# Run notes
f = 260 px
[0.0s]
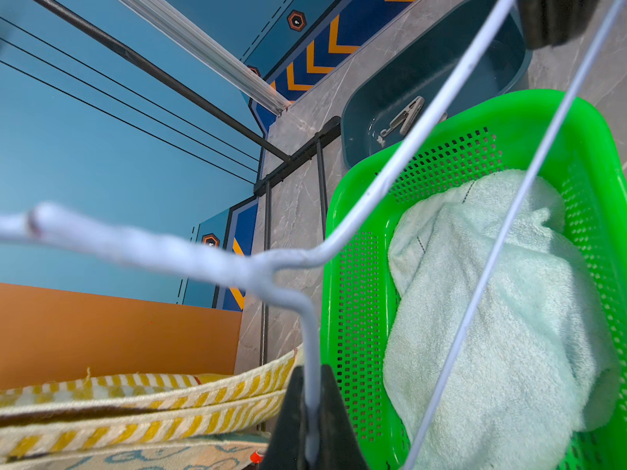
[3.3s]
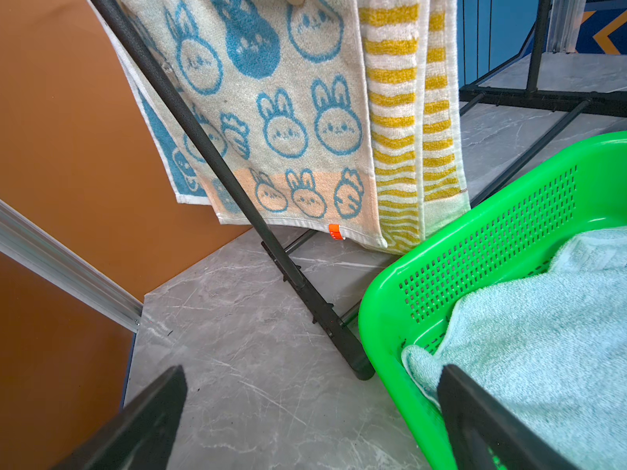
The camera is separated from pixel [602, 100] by 17.2 in.
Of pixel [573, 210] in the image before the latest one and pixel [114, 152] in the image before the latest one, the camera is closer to pixel [573, 210] in the image before the latest one.
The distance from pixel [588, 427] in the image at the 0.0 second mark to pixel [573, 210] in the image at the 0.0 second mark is 6.4 in.
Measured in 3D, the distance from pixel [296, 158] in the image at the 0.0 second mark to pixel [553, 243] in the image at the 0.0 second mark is 19.4 in.
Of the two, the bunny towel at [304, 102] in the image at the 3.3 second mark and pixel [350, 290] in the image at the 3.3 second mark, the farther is pixel [350, 290] in the image at the 3.3 second mark.
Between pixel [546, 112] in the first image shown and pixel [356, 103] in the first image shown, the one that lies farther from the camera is pixel [356, 103] in the first image shown.
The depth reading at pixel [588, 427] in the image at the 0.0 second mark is 8.1 in.
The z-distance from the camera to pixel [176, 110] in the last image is 9.4 in.
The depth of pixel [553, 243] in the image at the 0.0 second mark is 9.2 in.
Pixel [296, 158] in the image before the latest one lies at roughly 24.3 in from the camera.
